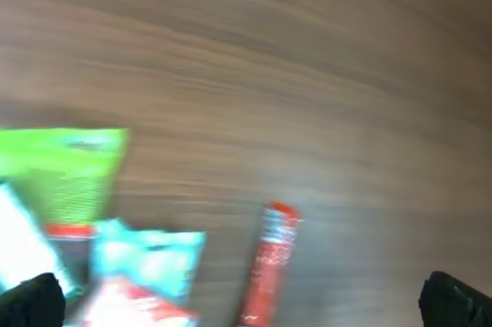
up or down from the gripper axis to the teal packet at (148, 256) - down
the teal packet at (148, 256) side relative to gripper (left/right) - left
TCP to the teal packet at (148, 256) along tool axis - 15.1 centimeters
